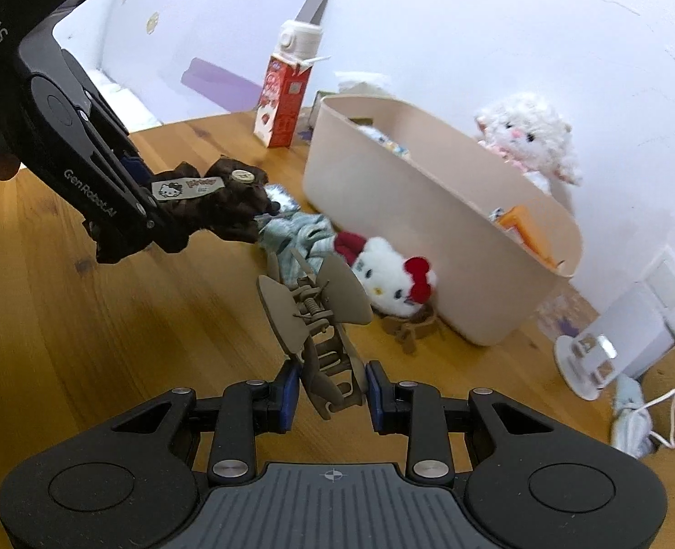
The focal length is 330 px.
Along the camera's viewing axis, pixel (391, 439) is 0.215 m out.
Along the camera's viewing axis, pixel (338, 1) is 0.539 m out.
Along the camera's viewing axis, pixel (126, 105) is 0.998 m out.
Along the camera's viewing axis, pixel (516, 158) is 0.382 m out.
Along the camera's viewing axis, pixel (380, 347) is 0.269 m out.
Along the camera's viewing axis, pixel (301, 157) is 0.455 m out.
